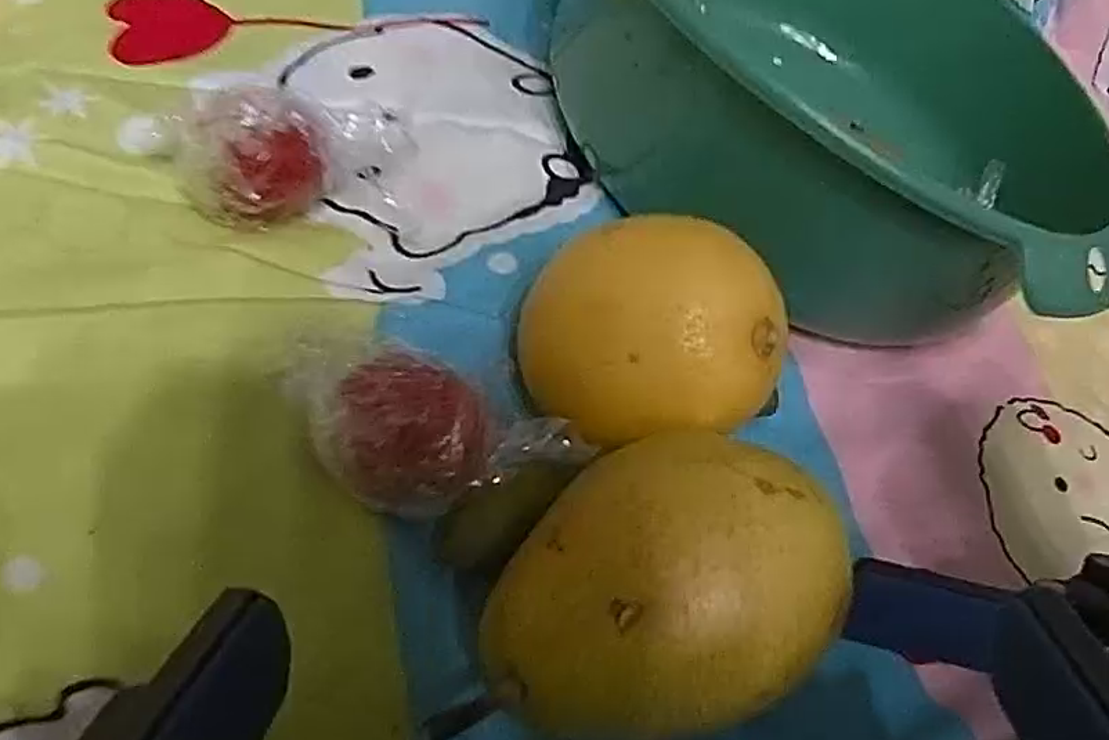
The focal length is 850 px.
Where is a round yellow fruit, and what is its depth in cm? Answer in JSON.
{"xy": [675, 596], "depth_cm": 12.5}
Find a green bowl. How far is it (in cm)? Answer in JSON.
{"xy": [952, 134], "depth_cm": 34.0}
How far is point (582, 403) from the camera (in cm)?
16.7
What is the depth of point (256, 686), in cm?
9.5
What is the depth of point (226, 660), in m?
0.088
